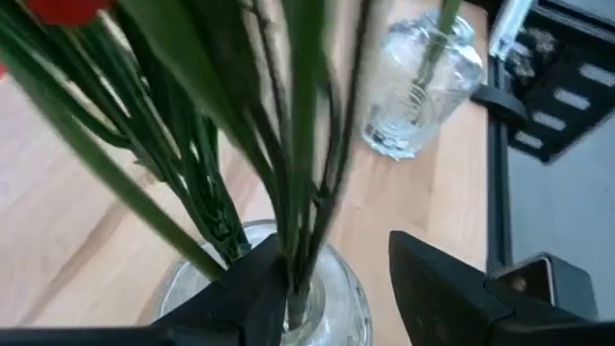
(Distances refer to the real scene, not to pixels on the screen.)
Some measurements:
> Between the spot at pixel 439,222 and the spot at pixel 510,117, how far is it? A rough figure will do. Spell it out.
fifteen centimetres
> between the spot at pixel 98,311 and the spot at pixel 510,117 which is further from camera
the spot at pixel 510,117
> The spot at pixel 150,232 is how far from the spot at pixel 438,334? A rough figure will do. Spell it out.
seventeen centimetres
